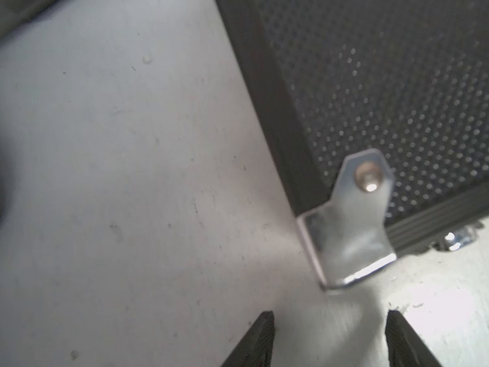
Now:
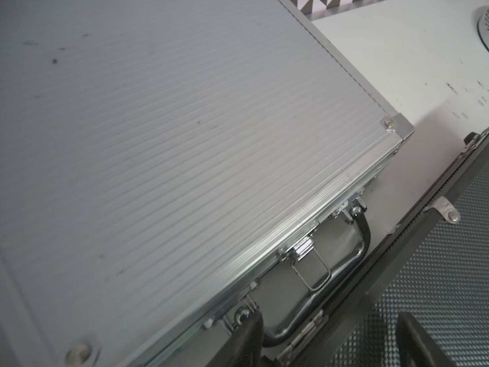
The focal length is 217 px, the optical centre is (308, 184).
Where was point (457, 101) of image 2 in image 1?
out of view
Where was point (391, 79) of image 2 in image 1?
out of view
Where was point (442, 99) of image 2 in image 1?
out of view
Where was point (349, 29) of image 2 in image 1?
out of view
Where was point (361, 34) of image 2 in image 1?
out of view
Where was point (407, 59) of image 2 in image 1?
out of view
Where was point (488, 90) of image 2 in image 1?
out of view
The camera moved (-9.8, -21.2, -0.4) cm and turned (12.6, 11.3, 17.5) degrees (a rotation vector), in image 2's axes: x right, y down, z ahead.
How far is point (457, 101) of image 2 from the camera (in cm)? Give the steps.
Same point in image 1: out of view, so can't triangulate
Depth ≈ 27.3 cm
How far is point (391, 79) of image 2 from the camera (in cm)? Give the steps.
Same point in image 1: out of view, so can't triangulate
Depth ≈ 26.4 cm
